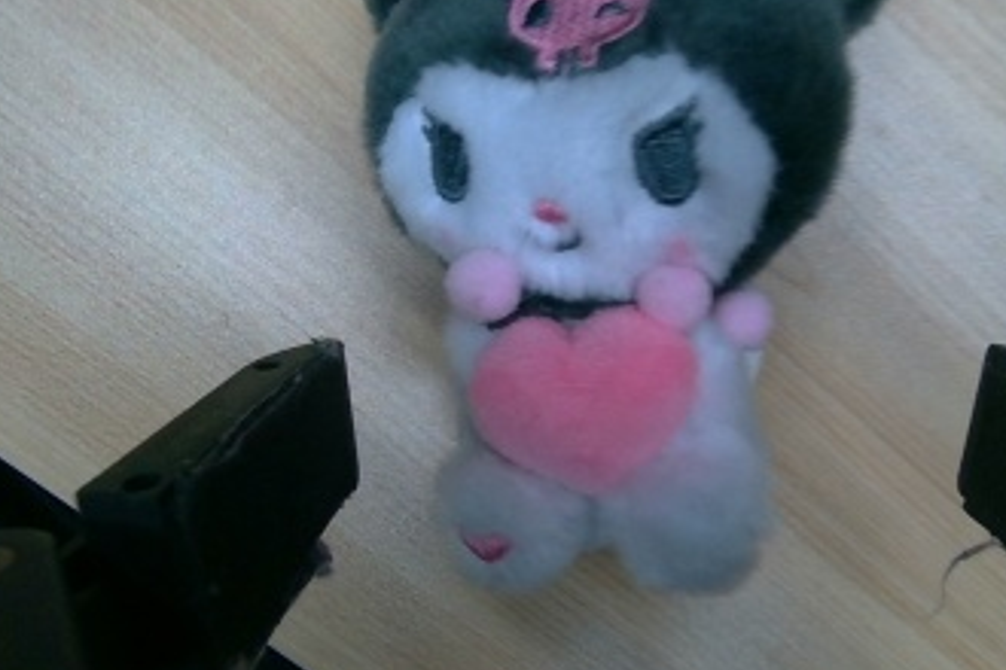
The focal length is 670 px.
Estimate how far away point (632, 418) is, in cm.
9.3
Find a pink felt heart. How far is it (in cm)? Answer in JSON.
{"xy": [583, 388], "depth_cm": 9.1}
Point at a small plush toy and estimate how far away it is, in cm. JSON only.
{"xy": [608, 114], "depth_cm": 8.4}
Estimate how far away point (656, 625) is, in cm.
14.7
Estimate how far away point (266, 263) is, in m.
0.133
